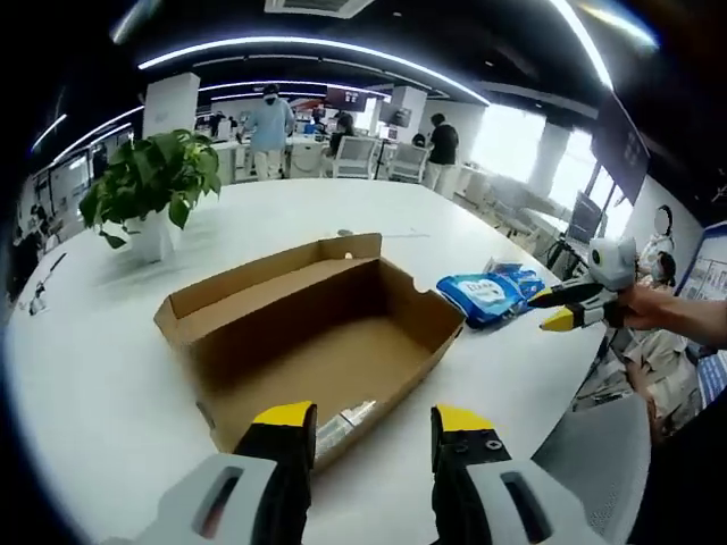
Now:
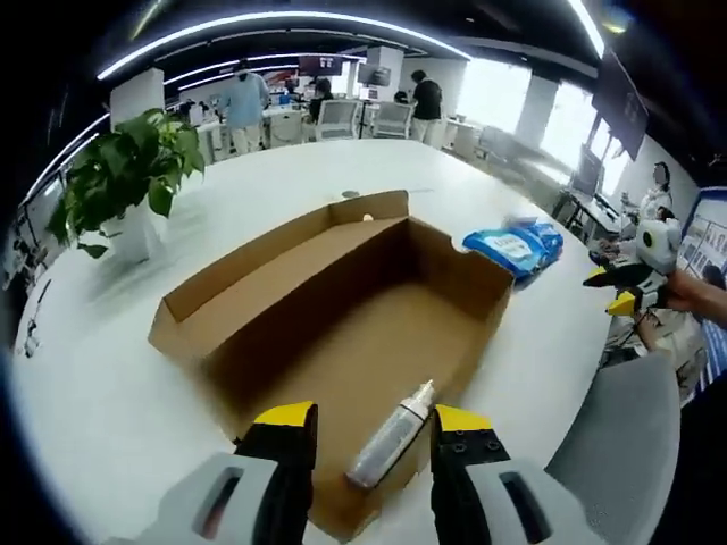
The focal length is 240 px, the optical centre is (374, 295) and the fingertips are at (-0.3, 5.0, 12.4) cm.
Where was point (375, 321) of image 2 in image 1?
[343, 344]
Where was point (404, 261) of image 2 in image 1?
[375, 297]
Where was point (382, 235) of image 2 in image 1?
[354, 270]
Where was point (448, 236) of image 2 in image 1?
[410, 277]
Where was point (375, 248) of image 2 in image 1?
[348, 281]
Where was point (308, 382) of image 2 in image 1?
[278, 382]
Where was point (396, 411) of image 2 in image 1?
[336, 417]
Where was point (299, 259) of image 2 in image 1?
[284, 283]
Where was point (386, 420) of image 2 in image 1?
[327, 423]
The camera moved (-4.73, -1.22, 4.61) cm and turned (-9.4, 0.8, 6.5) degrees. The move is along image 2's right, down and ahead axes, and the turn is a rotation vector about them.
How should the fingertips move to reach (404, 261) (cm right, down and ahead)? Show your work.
Same point in image 1: (375, 297)
Lens distortion: small
With the camera's turn undone = (375, 297) rotated by (9.4, -0.8, -6.5) degrees = (370, 257)
Disparity in x = 370 - 404 = -34 px
Pixels from centre = 370 - 374 = -4 px
Depth = (focal length · move right - pixels from centre · move ahead) / disparity = (240 · (-4.73) - (-4) · 4.61) / (-34) = (-1135.2 - (-18.44)) / (-34) = -1116.76 / (-34) = 32.8 cm
Right of the camera = (x - centre x) · depth / focal length = (404 - 374) · 32.8 / 240 = 4.1 cm
Down from the camera = (y - centre y) · depth / focal length = (261 - 295) · 32.8 / 240 = -4.6 cm
From the fingertips = (right, down, depth) - fingertips = (4.1, -4.6, 32.8) - (-0.3, 5.0, 12.4) = (4.4, -9.6, 20.4) cm
Would closing now pinch that exact spot? no
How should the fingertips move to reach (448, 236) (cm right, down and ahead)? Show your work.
Same point in image 1: (410, 277)
Lens distortion: too large to triangulate
Depth ≈ 26.7 cm
Right of the camera ≈ 8.7 cm
Down from the camera ≈ -6.9 cm
From the fingertips = (right, down, depth) - fingertips = (8.7, -6.9, 26.7) - (-0.3, 5.0, 12.4) = (9.0, -11.9, 14.3) cm
Would closing now pinch that exact spot? no
